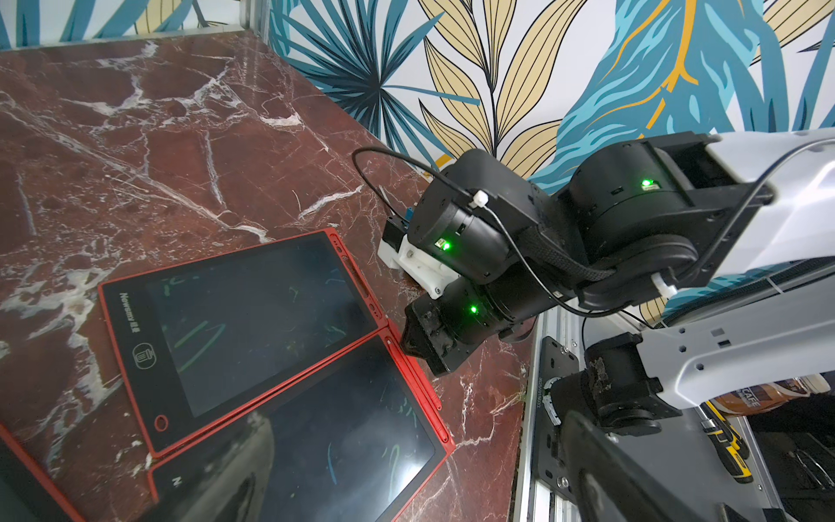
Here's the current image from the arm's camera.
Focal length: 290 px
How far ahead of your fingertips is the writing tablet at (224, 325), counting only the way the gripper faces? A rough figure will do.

Still 16 cm.

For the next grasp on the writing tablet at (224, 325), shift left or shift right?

The answer is left.

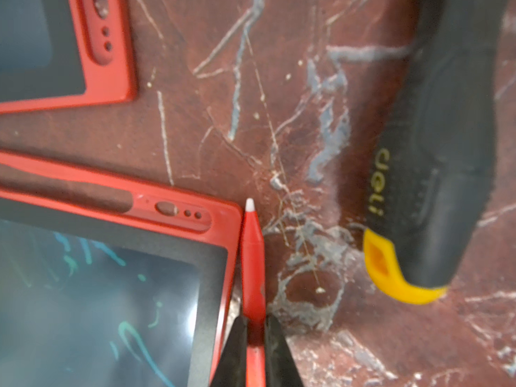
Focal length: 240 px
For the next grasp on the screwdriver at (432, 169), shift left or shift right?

The answer is right.

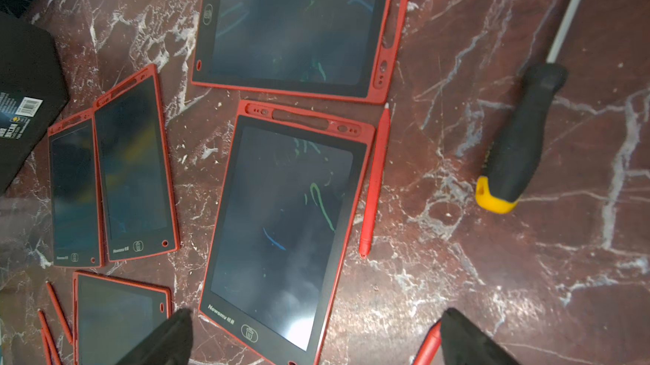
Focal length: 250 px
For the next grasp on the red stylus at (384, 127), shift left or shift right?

The answer is right.

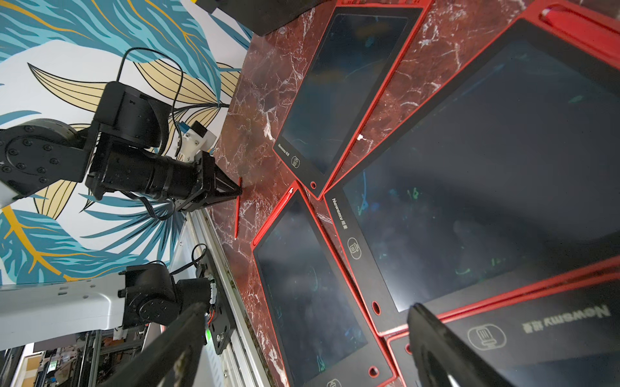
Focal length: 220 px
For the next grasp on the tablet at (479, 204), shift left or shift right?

The answer is right.

